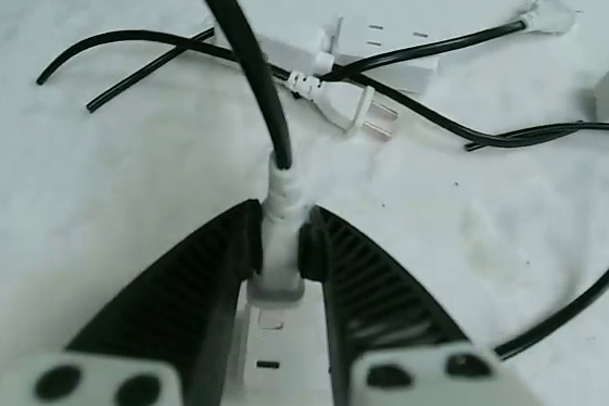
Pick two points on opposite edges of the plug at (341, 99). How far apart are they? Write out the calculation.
Physical span: about 2.1 cm
Endpoints: (336, 125), (345, 83)
Span in the image = sqrt((345 - 336)^2 + (125 - 83)^2) = 43 px
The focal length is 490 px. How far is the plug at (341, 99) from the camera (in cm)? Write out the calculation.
Distance = focal length * physical span / span in the image = 490 * 2.1 / 43 = 23.9 cm
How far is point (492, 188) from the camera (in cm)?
20.9
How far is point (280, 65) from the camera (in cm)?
23.7
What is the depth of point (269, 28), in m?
0.228
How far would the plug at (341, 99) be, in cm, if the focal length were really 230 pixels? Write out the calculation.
Distance = focal length * physical span / span in the image = 230 * 2.1 / 43 = 11.2 cm
